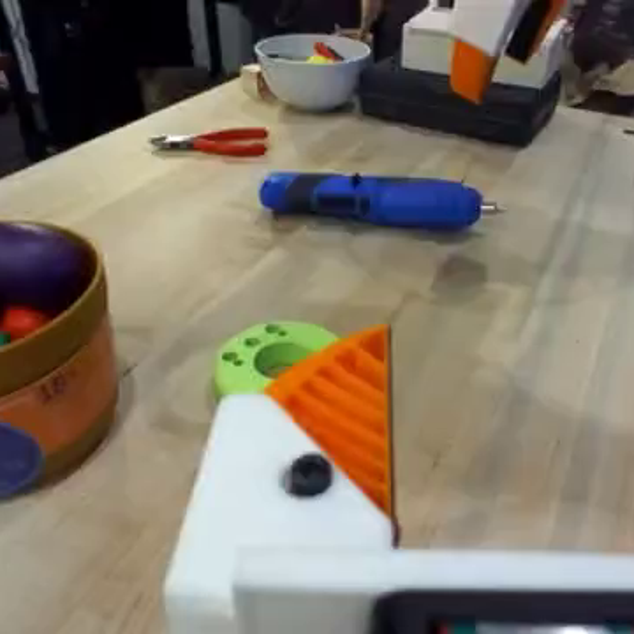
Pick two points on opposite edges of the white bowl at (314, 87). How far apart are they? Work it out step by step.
Real size: about 12.2 cm
Opposite edges: (263, 72), (360, 72)
Size in the image = 360 - 263 = 97 px
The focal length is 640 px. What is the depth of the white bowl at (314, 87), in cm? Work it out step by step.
Depth = focal length * real size / size in the image = 640 * 12.2 / 97 = 80.5 cm
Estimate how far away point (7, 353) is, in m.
0.285
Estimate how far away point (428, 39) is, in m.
0.807
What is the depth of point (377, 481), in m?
0.140
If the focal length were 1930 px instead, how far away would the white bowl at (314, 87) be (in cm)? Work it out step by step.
Depth = focal length * real size / size in the image = 1930 * 12.2 / 97 = 242.7 cm
